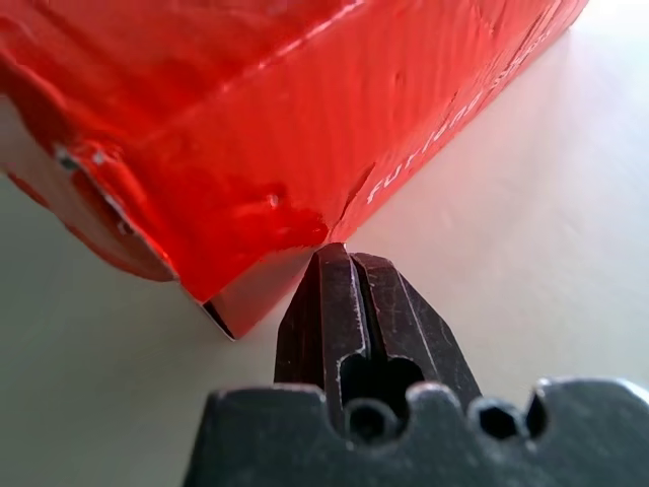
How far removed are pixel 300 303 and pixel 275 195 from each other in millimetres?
20

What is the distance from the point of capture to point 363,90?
0.07m

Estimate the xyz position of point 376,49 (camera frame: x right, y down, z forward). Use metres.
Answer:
(0.010, -0.034, 0.070)

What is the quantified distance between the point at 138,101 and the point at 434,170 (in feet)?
0.38

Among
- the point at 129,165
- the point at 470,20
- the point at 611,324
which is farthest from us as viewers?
the point at 611,324

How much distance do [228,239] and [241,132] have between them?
0.065 feet

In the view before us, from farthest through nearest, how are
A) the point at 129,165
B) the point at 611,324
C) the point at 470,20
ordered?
the point at 611,324 > the point at 470,20 > the point at 129,165

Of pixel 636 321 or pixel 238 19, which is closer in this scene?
pixel 238 19

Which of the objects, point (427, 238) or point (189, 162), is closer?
point (189, 162)

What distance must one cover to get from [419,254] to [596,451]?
3.61 inches

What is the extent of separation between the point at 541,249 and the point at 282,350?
111 millimetres

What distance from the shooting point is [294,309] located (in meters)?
0.07

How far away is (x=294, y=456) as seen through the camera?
46 mm

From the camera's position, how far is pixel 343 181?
0.09 metres

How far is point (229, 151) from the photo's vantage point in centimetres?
6.1

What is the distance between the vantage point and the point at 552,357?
0.400 feet

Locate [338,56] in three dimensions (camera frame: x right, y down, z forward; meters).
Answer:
(0.003, -0.030, 0.065)

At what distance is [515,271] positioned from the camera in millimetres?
135

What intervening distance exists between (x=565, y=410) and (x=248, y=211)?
0.06 m

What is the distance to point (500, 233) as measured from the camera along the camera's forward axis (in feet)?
0.46

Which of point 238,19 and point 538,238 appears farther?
point 538,238

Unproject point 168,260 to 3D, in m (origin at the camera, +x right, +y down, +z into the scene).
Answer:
(-0.024, 0.003, 0.065)

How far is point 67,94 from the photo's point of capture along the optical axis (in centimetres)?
5.8
